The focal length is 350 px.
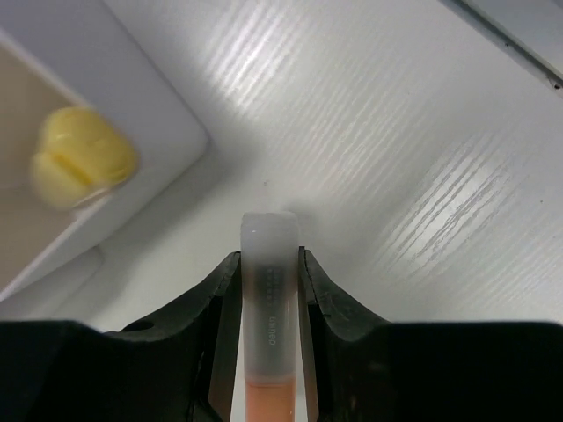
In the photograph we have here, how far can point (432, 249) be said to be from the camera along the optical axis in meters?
0.174

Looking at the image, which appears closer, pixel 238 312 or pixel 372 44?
pixel 238 312

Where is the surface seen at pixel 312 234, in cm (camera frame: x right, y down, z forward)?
(1.5, 1.1, 17.9)

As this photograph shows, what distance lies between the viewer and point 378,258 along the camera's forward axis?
0.179 metres

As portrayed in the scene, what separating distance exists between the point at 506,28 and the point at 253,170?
12.6 cm

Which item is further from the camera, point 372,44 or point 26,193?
point 26,193

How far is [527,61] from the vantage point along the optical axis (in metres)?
0.148

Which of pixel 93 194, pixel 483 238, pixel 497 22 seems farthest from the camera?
pixel 483 238

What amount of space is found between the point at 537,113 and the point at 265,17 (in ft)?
0.421

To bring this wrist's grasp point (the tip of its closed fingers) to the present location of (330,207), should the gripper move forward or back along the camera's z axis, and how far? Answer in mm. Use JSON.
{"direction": "forward", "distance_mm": 25}

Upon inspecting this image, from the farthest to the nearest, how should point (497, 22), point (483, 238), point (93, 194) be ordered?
point (483, 238) > point (497, 22) > point (93, 194)

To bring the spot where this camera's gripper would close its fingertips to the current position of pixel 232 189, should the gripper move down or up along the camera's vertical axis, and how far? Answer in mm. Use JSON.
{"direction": "up", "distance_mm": 31}

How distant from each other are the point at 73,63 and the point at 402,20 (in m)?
0.129

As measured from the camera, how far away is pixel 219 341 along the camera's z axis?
8.7 centimetres

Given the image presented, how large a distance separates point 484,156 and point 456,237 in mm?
41

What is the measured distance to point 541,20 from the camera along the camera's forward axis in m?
0.144

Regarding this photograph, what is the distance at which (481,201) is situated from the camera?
0.165m

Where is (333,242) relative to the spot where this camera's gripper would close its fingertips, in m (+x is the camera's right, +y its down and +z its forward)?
(0.031, -0.004, 0.030)

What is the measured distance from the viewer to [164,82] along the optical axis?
158mm

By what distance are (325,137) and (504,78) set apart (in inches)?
3.22

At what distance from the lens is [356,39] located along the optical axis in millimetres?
152

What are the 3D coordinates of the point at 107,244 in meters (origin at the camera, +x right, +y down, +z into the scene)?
(-0.098, 0.017, 0.192)

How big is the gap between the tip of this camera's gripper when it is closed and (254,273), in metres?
0.012

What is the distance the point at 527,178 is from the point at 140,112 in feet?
0.555

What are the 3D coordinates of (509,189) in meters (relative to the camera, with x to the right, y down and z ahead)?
(0.107, -0.011, 0.163)

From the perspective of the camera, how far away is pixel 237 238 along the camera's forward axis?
0.184 meters
